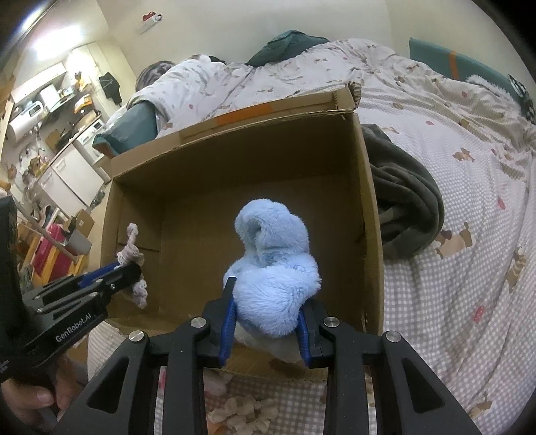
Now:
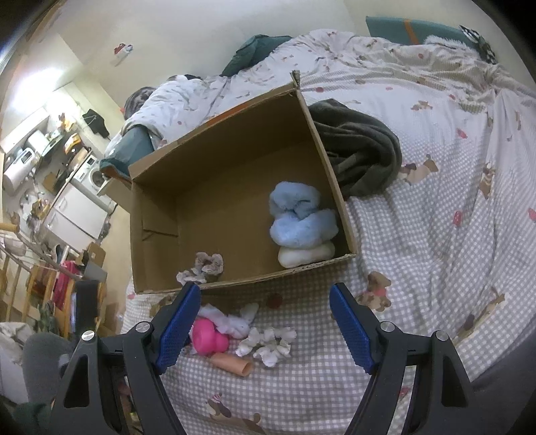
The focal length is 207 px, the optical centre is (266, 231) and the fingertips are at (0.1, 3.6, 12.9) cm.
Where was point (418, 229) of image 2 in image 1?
[436, 314]
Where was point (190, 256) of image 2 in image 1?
[170, 281]
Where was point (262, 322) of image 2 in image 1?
[241, 389]
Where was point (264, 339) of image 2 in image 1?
[241, 411]
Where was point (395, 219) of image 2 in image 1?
[417, 299]
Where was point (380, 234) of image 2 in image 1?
[395, 313]
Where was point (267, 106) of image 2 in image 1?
[309, 122]
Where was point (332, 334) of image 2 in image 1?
[316, 417]
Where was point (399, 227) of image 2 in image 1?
[418, 310]
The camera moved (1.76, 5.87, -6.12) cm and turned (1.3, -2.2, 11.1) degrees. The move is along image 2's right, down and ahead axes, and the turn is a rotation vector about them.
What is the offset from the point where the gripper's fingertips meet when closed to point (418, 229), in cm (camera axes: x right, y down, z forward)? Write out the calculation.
Same point in image 1: (436, 314)
Lens distortion: too large to triangulate
Depth ≈ 20.6 cm
Right of the camera ≈ 19.0 cm
Down from the camera ≈ -0.3 cm
From the fingertips = (right, down, depth) − fingertips = (19.0, -0.3, 20.6) − (0.1, 3.6, 12.9) = (18.9, -3.9, 7.7) cm
Between the fingers? no
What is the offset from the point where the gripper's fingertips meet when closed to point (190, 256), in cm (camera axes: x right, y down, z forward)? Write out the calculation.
Same point in image 1: (170, 281)
Lens distortion: too large to triangulate
Depth ≈ 33.2 cm
Right of the camera ≈ -12.9 cm
Down from the camera ≈ 4.2 cm
From the fingertips = (right, down, depth) − fingertips = (-12.9, 4.2, 33.2) − (0.1, 3.6, 12.9) = (-13.0, 0.6, 20.3) cm
Between the fingers? no
